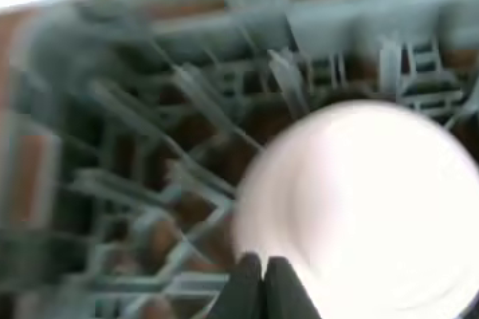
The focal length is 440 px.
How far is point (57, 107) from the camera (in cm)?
27.7
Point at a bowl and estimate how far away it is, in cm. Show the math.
Location: (366, 219)
Edge pixels: (278, 138), (469, 305)
Apparent size = √((469 - 278)² + (305 - 138)²) = 254 px
True size ≈ 10.6 cm
Depth = focal length · true size / apparent size = 440 · 10.6 / 254 = 18.4 cm
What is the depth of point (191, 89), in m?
0.303
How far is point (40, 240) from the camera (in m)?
0.252
